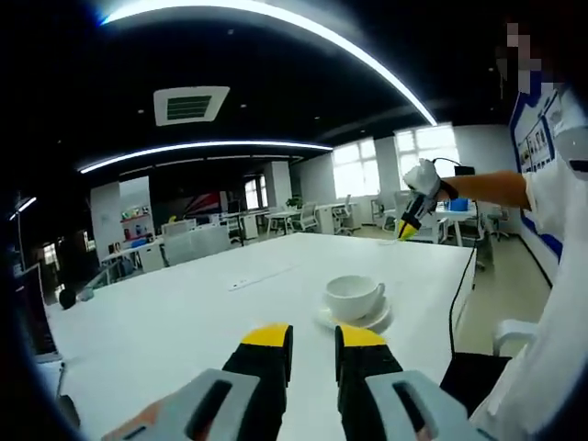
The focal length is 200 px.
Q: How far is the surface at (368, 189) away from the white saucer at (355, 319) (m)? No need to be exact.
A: I get 5.36m.
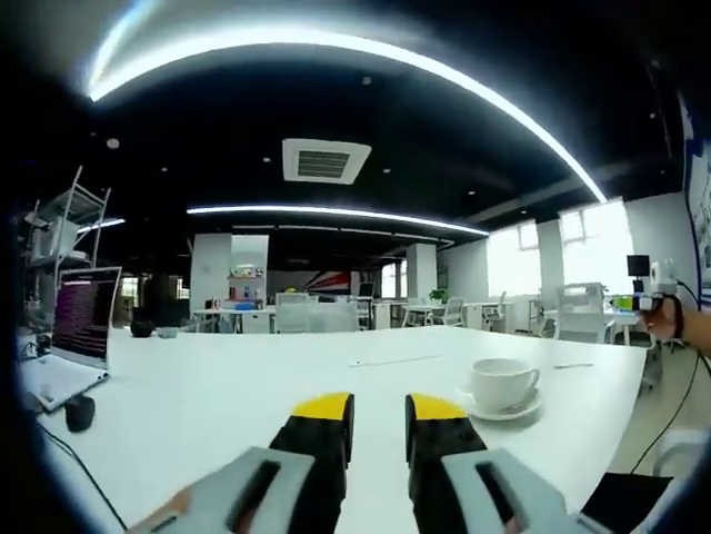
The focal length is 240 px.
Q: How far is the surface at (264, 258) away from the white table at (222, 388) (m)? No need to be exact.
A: I get 3.98m.
